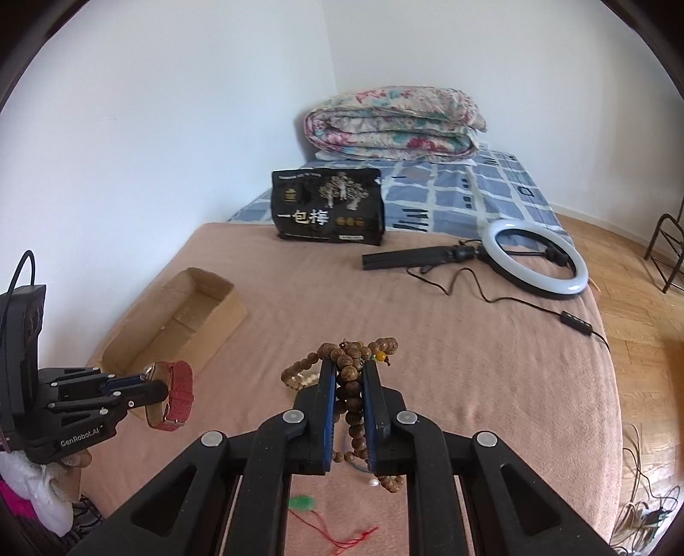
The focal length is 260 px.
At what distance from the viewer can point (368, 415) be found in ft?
0.272

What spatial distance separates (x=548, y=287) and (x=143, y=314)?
0.712 metres

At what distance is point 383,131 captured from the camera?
90.4 centimetres

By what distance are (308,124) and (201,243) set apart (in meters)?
0.700

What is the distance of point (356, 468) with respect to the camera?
235 millimetres

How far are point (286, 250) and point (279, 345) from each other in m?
0.244

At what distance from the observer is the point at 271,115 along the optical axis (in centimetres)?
81.4

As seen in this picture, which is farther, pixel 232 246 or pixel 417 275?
pixel 232 246

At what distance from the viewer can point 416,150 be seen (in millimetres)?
910

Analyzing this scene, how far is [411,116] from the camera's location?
0.812 m

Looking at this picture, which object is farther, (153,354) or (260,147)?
(260,147)

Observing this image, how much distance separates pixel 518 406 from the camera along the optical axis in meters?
0.248

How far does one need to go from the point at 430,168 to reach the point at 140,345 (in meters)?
1.027

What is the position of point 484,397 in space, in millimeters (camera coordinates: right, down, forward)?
(169, 120, 268)

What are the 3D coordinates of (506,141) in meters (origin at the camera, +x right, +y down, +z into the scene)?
(0.894, -0.855, 1.053)

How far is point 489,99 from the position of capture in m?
0.935

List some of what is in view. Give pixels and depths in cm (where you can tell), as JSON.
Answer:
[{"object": "black packet", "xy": [327, 208], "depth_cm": 50.1}, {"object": "ring light", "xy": [534, 261]}, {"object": "folded quilt", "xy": [393, 124], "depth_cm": 86.4}]

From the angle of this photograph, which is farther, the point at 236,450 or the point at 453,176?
the point at 453,176
